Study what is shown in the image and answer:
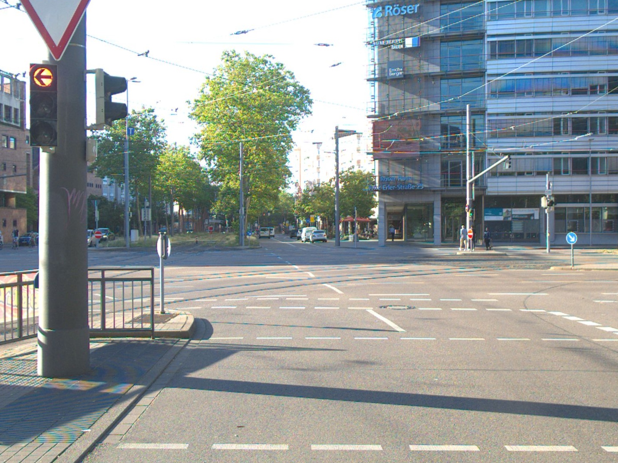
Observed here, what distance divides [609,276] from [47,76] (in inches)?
784

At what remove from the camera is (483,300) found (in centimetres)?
1551

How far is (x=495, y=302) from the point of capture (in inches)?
597

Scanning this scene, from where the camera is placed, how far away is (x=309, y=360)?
27.3 ft

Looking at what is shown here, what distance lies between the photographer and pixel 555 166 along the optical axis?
5994 centimetres

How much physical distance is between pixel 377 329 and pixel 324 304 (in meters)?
3.90

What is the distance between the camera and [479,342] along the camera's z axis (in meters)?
9.83

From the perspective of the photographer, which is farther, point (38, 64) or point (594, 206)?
point (594, 206)

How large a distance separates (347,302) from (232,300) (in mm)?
2586

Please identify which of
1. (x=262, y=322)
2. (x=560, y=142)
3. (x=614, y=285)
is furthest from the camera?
(x=560, y=142)

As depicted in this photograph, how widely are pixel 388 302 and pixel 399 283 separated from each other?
486 cm

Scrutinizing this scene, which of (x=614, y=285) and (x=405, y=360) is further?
(x=614, y=285)

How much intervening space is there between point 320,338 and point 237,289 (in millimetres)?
8876

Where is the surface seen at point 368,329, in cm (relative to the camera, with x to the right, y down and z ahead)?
(93, 148, 1097)

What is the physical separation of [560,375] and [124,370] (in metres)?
4.76

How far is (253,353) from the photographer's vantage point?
8.78 meters

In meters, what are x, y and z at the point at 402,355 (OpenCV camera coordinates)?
(1.17, 1.47, 8.62)

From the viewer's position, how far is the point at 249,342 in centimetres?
973

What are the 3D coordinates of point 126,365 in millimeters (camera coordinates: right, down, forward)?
(-2062, 1444, 7868)

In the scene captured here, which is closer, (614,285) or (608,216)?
(614,285)

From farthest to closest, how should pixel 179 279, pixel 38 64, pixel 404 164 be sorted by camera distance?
pixel 404 164 → pixel 179 279 → pixel 38 64

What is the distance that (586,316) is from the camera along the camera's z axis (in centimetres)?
1292

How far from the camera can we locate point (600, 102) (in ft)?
194
